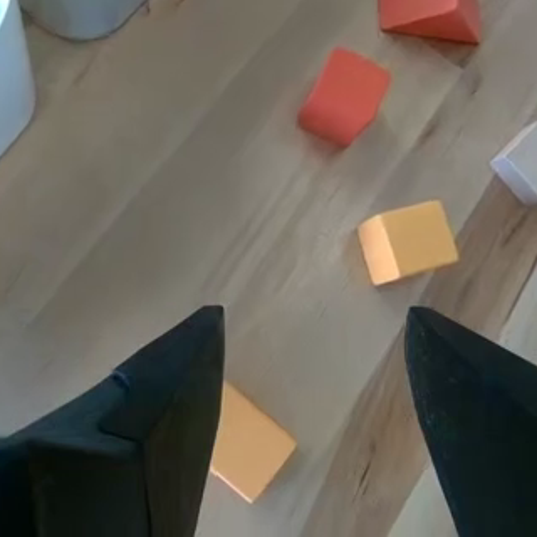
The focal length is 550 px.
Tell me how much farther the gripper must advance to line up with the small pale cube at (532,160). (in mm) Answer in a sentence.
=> The along-axis distance from the fingertips to the small pale cube at (532,160) works out to 176 mm.
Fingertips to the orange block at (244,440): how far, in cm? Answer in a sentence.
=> Distance from the claw tips to the orange block at (244,440) is estimated at 12.9 cm.
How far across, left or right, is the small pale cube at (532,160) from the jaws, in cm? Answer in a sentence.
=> Measured sideways from the fingers, the position of the small pale cube at (532,160) is 12.0 cm right.
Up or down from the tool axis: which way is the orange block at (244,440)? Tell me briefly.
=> Go down.
